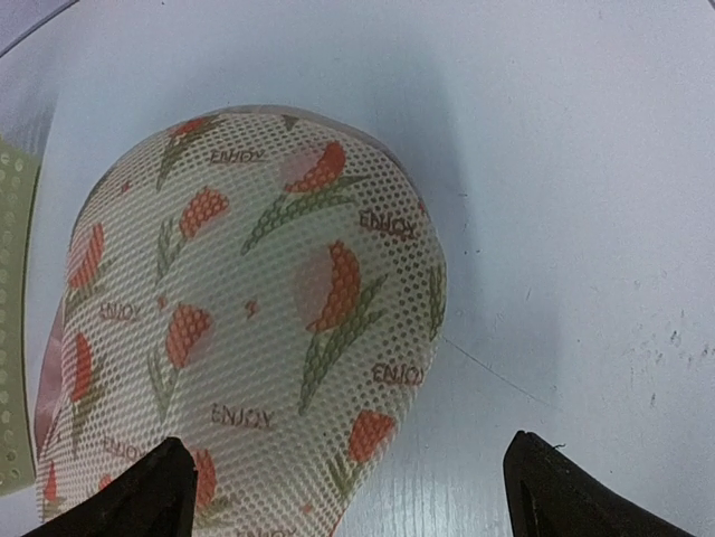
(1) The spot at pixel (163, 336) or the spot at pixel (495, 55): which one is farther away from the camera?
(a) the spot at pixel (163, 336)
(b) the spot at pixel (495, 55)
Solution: (b) the spot at pixel (495, 55)
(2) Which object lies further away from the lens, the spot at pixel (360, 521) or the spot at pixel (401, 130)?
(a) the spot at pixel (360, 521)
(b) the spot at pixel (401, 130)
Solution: (b) the spot at pixel (401, 130)
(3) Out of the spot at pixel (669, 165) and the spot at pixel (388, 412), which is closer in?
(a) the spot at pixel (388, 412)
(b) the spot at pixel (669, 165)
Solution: (a) the spot at pixel (388, 412)
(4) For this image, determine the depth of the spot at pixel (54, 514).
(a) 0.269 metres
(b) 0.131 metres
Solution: (b) 0.131 metres
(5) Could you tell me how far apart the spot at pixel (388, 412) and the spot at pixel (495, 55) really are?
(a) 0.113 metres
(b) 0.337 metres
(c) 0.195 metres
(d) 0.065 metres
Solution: (c) 0.195 metres
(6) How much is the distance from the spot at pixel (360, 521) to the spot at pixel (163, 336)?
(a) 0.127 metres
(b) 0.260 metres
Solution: (a) 0.127 metres
